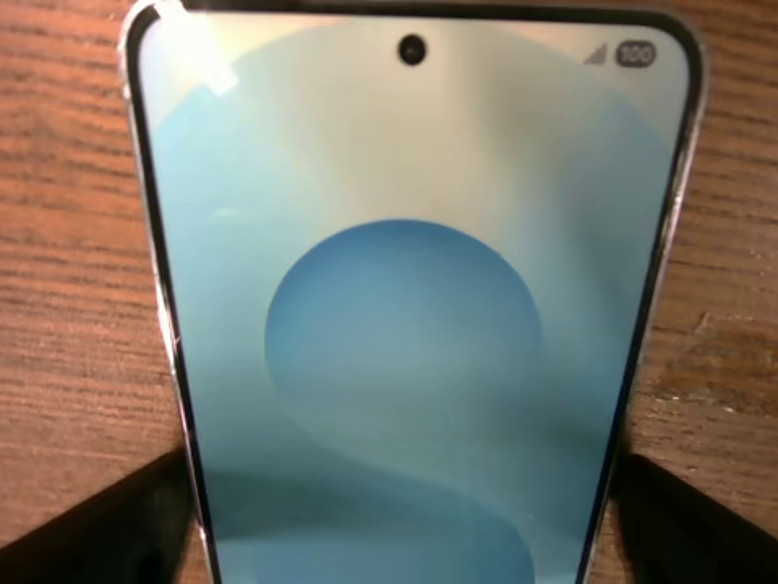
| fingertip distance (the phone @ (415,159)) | 57 mm |
